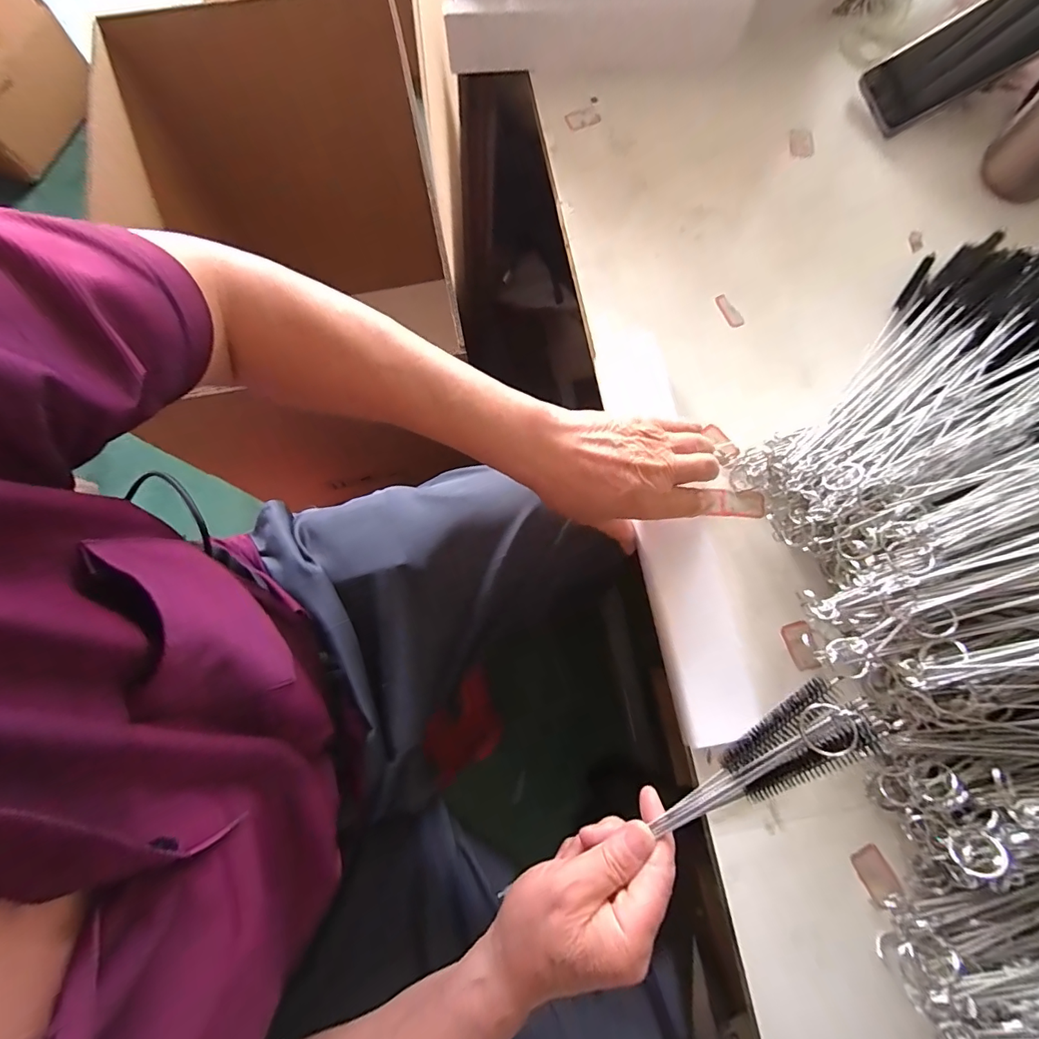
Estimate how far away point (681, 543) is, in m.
0.37
